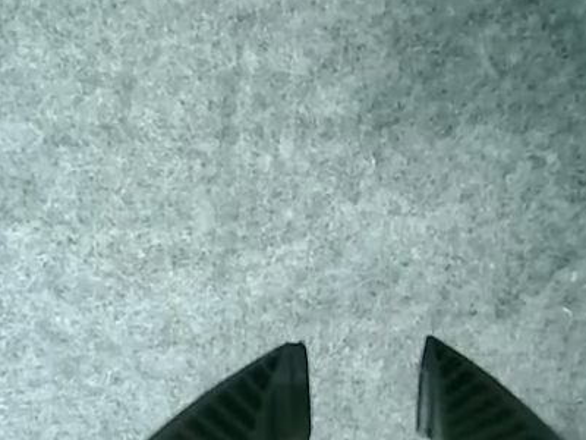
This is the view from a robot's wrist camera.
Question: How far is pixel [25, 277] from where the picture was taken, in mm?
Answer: 200

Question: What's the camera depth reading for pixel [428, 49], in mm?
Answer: 174

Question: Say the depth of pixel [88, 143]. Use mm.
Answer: 187

